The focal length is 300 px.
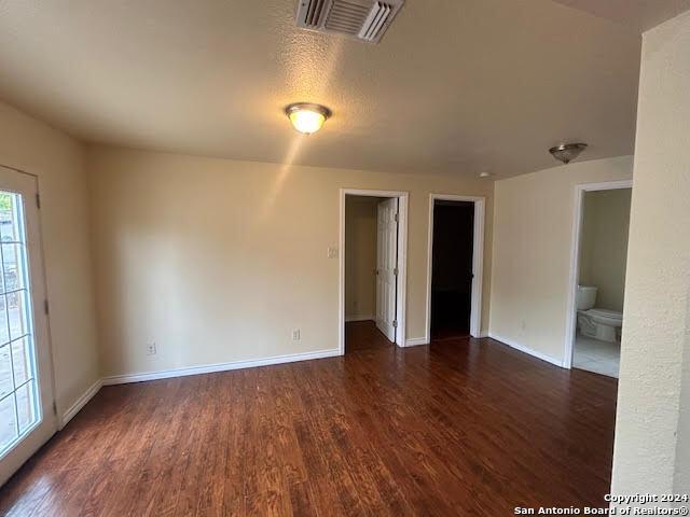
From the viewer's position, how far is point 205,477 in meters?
1.86

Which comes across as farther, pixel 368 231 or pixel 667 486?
pixel 368 231

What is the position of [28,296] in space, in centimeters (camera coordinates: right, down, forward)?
(-214, 26, 203)

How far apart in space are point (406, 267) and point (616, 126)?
2406mm

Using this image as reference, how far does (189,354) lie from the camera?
3213 millimetres

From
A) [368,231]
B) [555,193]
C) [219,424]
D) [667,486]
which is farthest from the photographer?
[368,231]

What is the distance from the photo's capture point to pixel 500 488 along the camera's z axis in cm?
179

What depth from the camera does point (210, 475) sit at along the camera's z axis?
6.16 ft

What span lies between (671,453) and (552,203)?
138 inches

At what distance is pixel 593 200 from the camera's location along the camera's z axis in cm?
464

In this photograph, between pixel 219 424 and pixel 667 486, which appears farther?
pixel 219 424

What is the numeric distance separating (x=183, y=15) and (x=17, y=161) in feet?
5.79

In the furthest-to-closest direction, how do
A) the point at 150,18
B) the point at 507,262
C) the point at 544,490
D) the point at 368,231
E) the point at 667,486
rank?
the point at 368,231 → the point at 507,262 → the point at 544,490 → the point at 150,18 → the point at 667,486

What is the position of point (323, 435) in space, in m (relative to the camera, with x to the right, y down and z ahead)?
(-0.16, 1.35, 2.27)

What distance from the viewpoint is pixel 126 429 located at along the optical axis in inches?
91.9

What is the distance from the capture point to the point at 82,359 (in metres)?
2.64

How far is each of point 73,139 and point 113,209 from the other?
0.64 m

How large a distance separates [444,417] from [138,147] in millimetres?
3680

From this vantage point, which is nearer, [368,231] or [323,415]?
[323,415]

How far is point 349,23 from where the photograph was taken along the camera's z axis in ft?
3.65

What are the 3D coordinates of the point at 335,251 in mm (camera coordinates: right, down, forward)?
(-113, -86, 3676)

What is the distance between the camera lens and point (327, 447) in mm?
2137

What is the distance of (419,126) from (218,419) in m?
2.80
